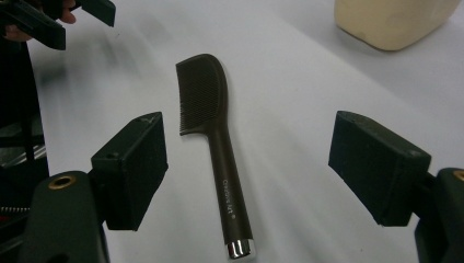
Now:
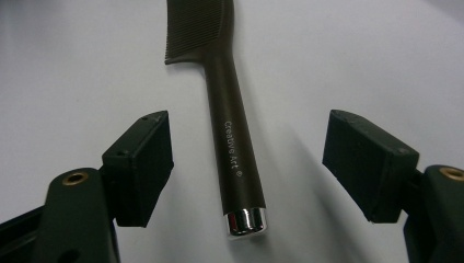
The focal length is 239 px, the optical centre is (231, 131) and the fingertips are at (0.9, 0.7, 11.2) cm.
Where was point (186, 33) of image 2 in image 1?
[194, 110]
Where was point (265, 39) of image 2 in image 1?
[251, 111]
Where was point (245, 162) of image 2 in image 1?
[237, 208]
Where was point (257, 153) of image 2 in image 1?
[246, 201]
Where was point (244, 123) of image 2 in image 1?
[237, 180]
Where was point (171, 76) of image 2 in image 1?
[184, 142]
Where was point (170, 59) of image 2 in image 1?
[183, 131]
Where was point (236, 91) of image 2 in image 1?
[231, 156]
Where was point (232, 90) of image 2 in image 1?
[227, 156]
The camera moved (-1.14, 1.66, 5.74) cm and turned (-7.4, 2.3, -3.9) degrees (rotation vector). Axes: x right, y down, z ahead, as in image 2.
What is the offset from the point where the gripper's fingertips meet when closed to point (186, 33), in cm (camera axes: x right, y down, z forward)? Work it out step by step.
In image 1: (194, 110)
Lens distortion: small
Without the rotation = (194, 110) rotated by (7.4, -2.3, 3.9) degrees = (186, 75)
Disparity in y = 75 - 33 = 42 px
Pixels from centre = 75 - 131 = -56 px
Depth = (focal length * move down - pixels from centre * move ahead) / disparity = (239 * 1.66 - (-56) * 5.74) / 42 = (396.74 - (-321.44)) / 42 = 718.18 / 42 = 17.1 cm
Right of the camera = (x - centre x) * depth / focal length = (186 - 231) * 17.1 / 239 = -3.2 cm
Down from the camera = (y - centre y) * depth / focal length = (33 - 131) * 17.1 / 239 = -7.0 cm
Offset = (right, down, depth) - fingertips = (-3.2, -7.0, 17.1) - (0.9, 0.7, 11.2) = (-4.1, -7.7, 5.9) cm
If I closed now, would that point be between the fingertips? no
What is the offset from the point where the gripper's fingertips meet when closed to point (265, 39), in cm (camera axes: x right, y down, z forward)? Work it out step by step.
In image 1: (251, 111)
Lens distortion: small
Without the rotation = (251, 111) rotated by (7.4, -2.3, 3.9) degrees = (244, 81)
Disparity in y = 81 - 39 = 42 px
Pixels from centre = 81 - 131 = -50 px
Depth = (focal length * move down - pixels from centre * move ahead) / disparity = (239 * 1.66 - (-50) * 5.74) / 42 = (396.74 - (-287)) / 42 = 683.74 / 42 = 16.3 cm
Right of the camera = (x - centre x) * depth / focal length = (265 - 231) * 16.3 / 239 = 2.3 cm
Down from the camera = (y - centre y) * depth / focal length = (39 - 131) * 16.3 / 239 = -6.3 cm
Offset = (right, down, depth) - fingertips = (2.3, -6.3, 16.3) - (0.9, 0.7, 11.2) = (1.4, -7.0, 5.1) cm
If I closed now, would that point be between the fingertips? no
